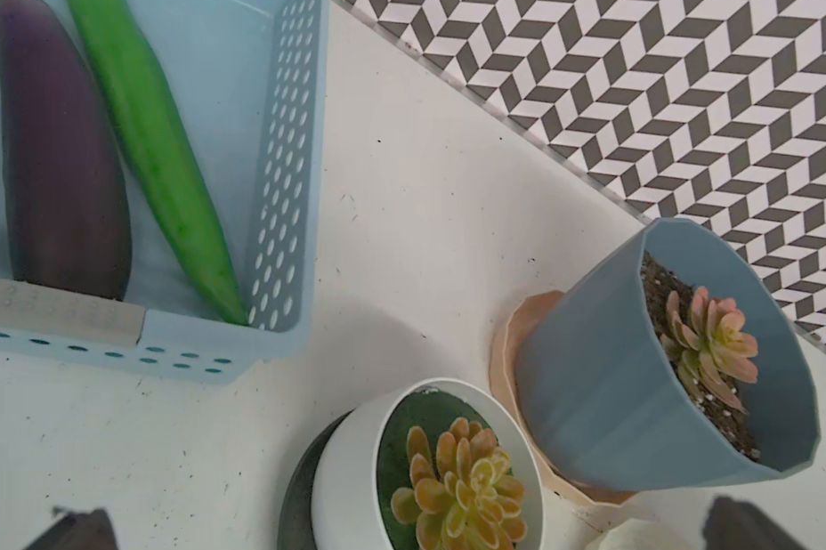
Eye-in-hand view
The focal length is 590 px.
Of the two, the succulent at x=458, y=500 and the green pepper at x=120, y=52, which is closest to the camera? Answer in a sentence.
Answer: When the succulent at x=458, y=500 and the green pepper at x=120, y=52 are compared by distance to the camera, the closer is the succulent.
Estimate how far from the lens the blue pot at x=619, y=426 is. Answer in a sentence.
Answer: Looking through the camera, the blue pot at x=619, y=426 is about 32.1 centimeters away.
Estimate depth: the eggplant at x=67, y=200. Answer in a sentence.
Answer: Along the camera's viewing axis, the eggplant at x=67, y=200 is 28.7 centimeters out.
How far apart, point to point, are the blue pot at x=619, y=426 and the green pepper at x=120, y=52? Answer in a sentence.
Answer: The distance separating the blue pot at x=619, y=426 and the green pepper at x=120, y=52 is roughly 34.3 centimeters.
